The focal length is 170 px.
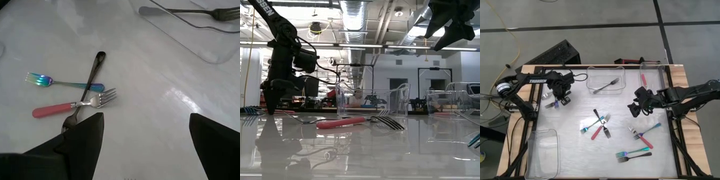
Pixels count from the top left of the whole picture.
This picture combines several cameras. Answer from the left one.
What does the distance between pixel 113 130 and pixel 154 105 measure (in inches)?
3.36

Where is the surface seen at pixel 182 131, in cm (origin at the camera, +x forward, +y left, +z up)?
(27.2, -10.0, -6.6)

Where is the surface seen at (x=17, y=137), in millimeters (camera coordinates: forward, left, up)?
(378, 215, -100)

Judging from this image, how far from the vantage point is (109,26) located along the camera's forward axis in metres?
0.388

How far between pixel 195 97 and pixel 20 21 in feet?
1.641

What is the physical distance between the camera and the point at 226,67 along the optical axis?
277mm

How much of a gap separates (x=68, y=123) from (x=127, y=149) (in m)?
0.122

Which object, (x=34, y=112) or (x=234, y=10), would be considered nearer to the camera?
(x=234, y=10)

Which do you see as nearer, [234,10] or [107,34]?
[234,10]

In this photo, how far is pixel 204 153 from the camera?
8.6cm

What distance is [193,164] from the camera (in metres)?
0.252

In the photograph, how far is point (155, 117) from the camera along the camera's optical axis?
29.3 centimetres

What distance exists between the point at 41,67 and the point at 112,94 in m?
0.199

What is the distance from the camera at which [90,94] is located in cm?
34.9

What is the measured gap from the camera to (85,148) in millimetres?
77

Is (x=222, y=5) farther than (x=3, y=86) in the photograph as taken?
No

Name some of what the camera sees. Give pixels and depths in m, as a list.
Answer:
- pink fork [66,107]: 0.350 m

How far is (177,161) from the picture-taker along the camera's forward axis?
261 mm
